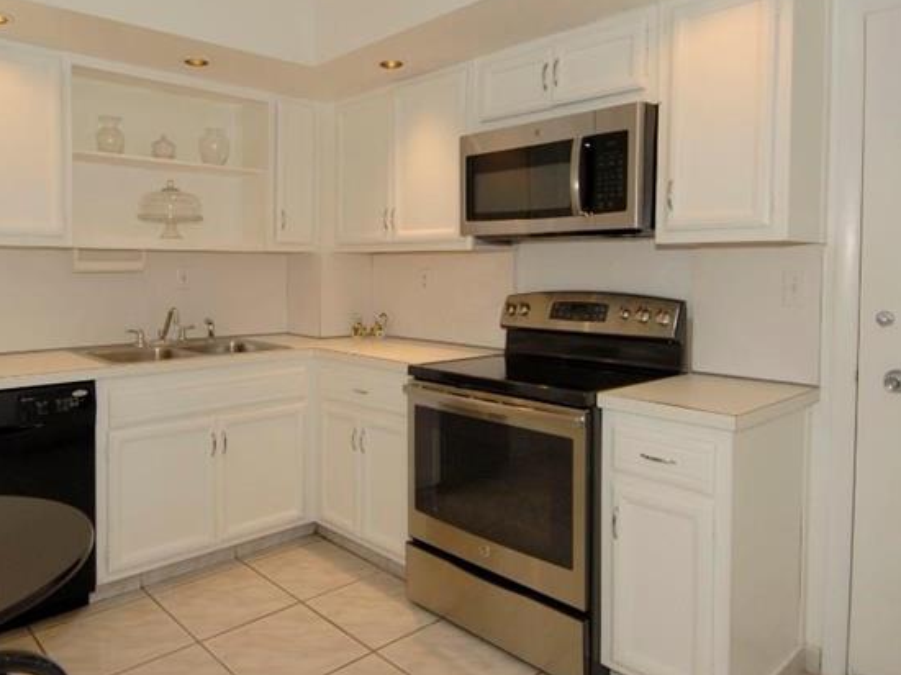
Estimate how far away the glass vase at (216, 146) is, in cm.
318.6
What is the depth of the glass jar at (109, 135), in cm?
290.9
